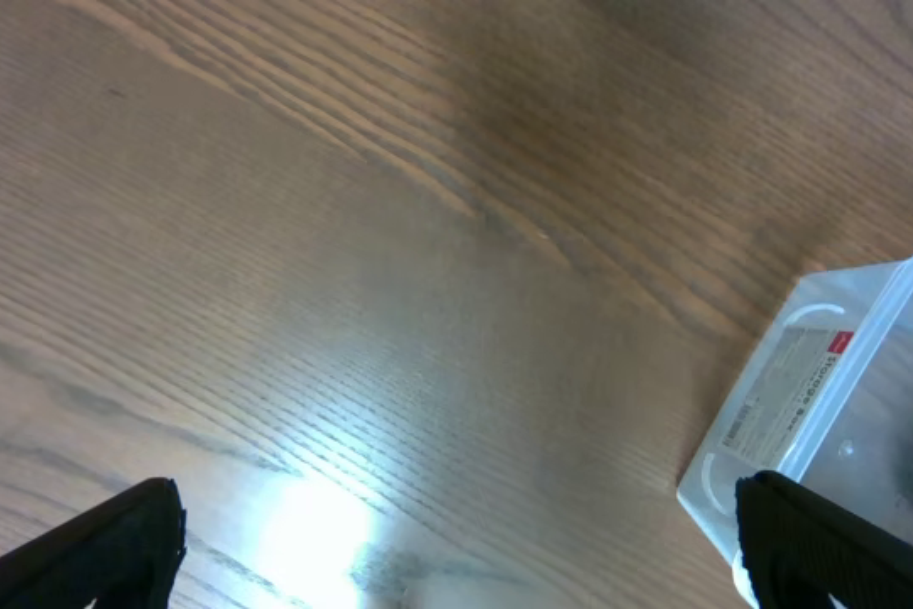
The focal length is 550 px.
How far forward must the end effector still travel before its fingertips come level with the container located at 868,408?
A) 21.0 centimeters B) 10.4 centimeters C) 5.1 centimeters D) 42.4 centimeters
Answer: A
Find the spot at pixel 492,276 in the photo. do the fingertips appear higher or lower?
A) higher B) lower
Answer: B
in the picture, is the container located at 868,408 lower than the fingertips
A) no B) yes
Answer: A
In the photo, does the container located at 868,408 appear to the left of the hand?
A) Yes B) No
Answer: B
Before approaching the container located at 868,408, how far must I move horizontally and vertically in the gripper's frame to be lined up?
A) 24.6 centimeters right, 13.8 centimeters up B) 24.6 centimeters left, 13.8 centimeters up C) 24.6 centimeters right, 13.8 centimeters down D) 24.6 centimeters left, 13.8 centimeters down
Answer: C
